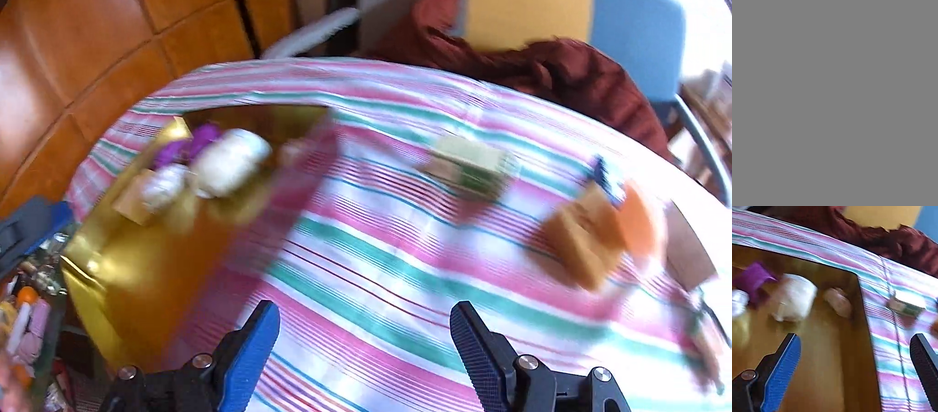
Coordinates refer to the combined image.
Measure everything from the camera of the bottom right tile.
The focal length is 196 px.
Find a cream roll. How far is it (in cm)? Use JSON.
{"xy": [793, 301], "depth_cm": 24.2}
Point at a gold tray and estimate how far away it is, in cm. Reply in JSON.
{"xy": [827, 363], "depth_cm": 24.2}
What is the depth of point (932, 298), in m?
0.491
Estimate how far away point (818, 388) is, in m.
0.209
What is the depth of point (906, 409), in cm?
21.9
